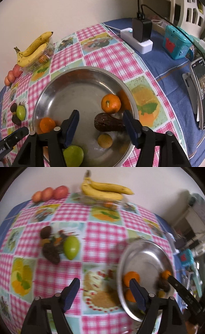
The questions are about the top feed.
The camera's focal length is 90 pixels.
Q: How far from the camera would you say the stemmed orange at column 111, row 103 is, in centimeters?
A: 14.6 cm
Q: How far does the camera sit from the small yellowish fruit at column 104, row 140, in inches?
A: 4.9 in
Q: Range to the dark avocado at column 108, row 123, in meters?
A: 0.131 m
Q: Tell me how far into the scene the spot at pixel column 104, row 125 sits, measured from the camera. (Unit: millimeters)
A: 130 mm
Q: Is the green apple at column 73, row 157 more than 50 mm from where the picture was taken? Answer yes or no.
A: yes
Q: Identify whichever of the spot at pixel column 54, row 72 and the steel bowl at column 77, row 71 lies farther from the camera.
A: the spot at pixel column 54, row 72
